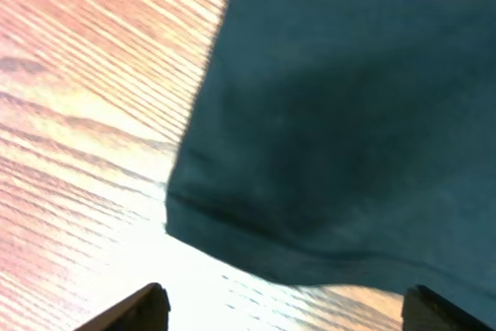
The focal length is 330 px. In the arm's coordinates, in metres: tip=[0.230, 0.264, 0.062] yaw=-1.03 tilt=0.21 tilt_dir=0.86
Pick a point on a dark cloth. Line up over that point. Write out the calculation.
Dark cloth: at (395, 166)
Going straight down, the gripper lands at: (295, 218)
Error right in the image ~ 0.047 m
Error up in the image ~ 0.028 m
Image right, in the arm's axes = (cos(yaw), sin(yaw)) = (cos(-1.03), sin(-1.03)) = (0.515, -0.857)
Image up, in the arm's axes = (-sin(yaw), cos(yaw)) = (0.857, 0.515)
Move = error right * image right + error up * image up = 0.047 * (0.515, -0.857) + 0.028 * (0.857, 0.515) = (0.048, -0.026) m
Goal = tip + move = (0.230, 0.264) + (0.048, -0.026) = (0.278, 0.238) m
Length of the move = sqrt(0.048**2 + (-0.026)**2) = 0.055 m
Lined up already (within 0.02 m)? 0.055 >= 0.02, so no
